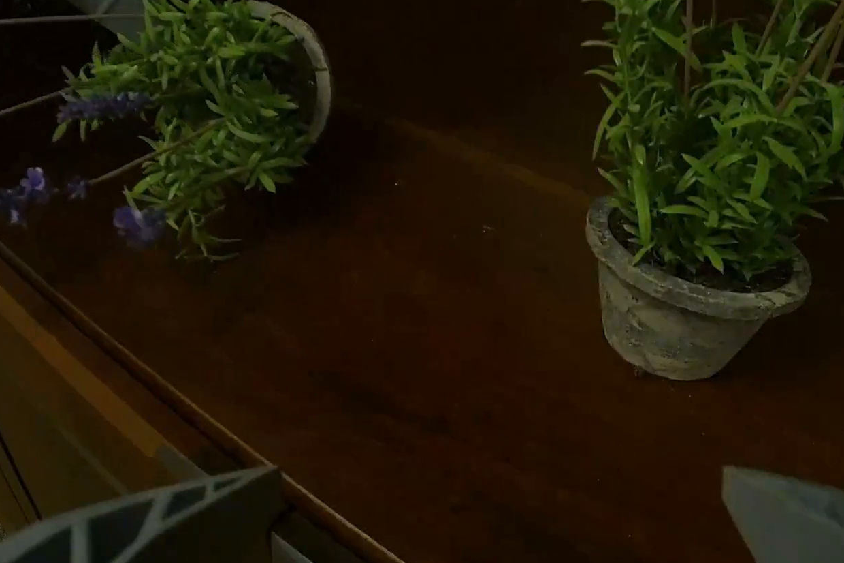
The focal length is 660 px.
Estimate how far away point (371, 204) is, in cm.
39.6
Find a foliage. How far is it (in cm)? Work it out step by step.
Location: (209, 67)
Endpoints: (122, 41), (284, 183)
Size in the image = sqrt((284 - 122)**2 + (183 - 41)**2) = 215 px
Physical size ~ 10.2 cm
Depth = focal length * physical size / size in the image = 660 * 10.2 / 215 = 31.3 cm
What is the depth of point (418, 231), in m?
0.379
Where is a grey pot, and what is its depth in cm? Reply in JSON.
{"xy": [668, 326], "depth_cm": 27.6}
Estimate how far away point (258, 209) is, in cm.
37.7
